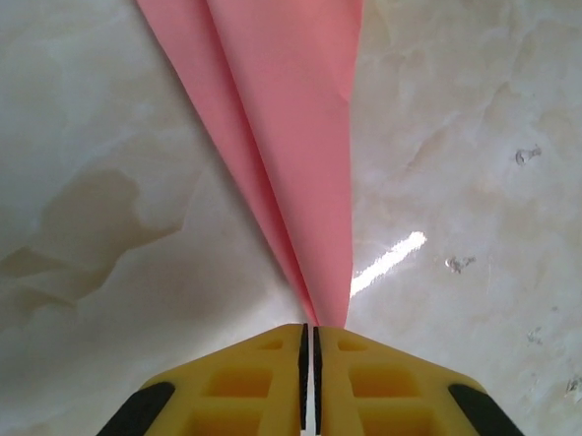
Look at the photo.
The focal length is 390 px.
Within 4.4 cm, is the end effector aimed at the paper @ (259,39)? -> No
distance from camera to the paper? -> About 11.5 cm
